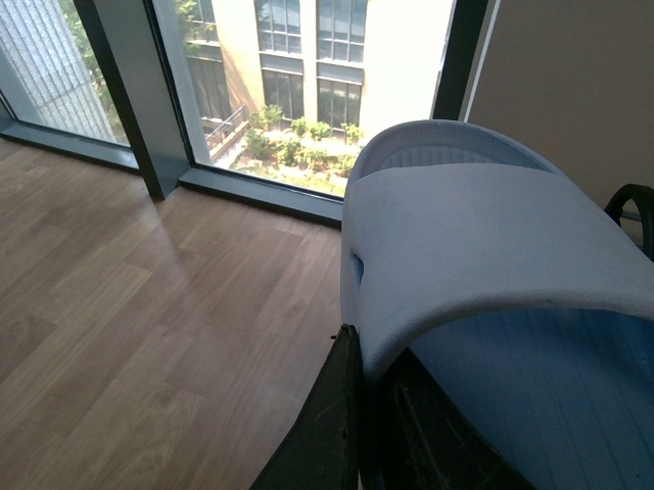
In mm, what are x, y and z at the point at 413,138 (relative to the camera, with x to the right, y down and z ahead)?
(38, -49, 180)

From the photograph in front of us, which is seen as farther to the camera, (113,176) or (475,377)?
(113,176)

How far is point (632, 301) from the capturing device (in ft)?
0.245

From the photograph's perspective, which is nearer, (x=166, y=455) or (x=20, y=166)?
(x=166, y=455)

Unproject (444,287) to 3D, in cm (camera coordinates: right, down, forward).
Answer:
(2.3, 0.7, 7.8)

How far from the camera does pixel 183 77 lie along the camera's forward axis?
1189mm

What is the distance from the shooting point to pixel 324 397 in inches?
2.84

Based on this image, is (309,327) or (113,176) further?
(113,176)

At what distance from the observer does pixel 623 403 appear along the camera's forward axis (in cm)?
13.0

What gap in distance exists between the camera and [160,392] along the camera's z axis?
2.683 ft

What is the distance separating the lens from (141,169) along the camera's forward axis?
4.103 ft

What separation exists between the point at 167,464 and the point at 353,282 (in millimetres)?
765

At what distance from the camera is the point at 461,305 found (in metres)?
0.075

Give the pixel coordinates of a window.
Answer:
(308, 61)

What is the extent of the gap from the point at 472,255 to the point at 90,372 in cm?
96.8

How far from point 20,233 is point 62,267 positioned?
23.1 cm

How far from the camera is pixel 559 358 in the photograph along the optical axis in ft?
0.469

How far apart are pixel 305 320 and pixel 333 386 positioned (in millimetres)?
879
